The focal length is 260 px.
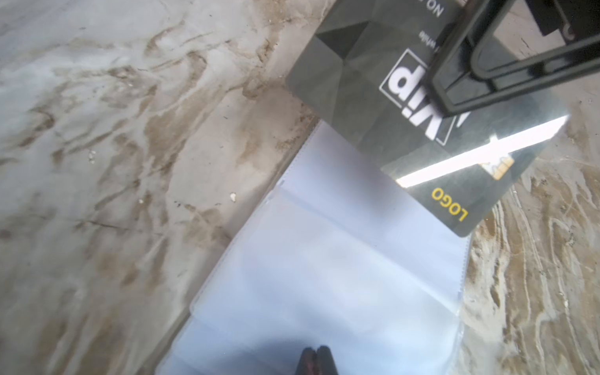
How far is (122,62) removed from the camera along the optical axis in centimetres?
14.1

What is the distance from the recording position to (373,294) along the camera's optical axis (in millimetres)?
108

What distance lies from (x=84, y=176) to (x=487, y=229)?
20.0 cm

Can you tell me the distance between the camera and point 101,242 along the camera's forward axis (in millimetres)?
103

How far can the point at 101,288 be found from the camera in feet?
0.315

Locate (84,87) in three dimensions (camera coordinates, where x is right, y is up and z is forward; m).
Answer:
(-0.096, 0.041, 0.130)

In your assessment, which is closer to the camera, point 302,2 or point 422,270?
point 422,270

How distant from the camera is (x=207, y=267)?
0.106 metres

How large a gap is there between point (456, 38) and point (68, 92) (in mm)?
160

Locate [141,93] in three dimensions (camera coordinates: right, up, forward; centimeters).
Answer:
(-7.5, 4.1, 13.5)

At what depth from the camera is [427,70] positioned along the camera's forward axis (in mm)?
103

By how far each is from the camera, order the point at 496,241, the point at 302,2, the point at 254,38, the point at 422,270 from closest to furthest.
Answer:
1. the point at 422,270
2. the point at 496,241
3. the point at 254,38
4. the point at 302,2

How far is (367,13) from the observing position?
10.7 centimetres

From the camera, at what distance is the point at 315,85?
0.360ft

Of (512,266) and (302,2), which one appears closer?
(512,266)

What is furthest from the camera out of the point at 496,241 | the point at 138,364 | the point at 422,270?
the point at 496,241

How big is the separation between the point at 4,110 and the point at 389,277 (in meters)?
0.173

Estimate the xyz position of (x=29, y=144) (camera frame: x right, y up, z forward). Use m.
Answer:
(-0.107, 0.015, 0.114)

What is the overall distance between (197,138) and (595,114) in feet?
1.110

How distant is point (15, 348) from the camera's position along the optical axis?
8.4 cm

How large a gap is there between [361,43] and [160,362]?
0.131 metres

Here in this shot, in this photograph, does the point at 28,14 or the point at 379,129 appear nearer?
the point at 379,129

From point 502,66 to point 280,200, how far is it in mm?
97
